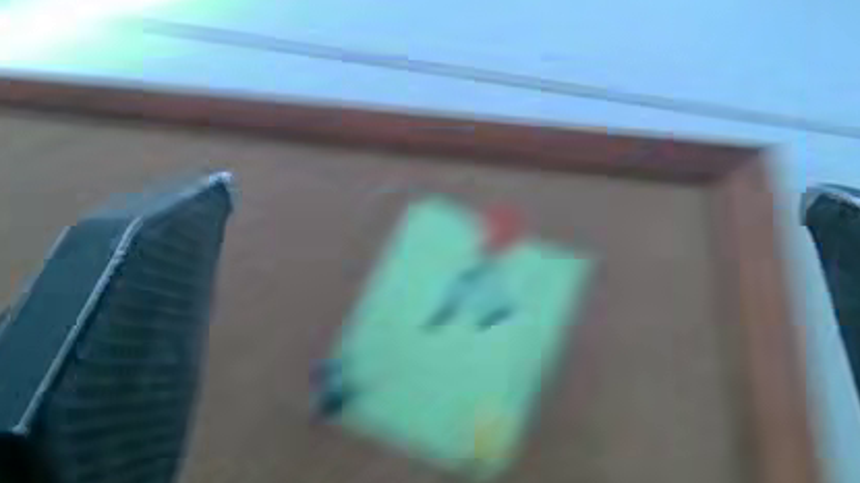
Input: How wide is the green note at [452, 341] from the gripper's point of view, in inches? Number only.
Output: 2.1
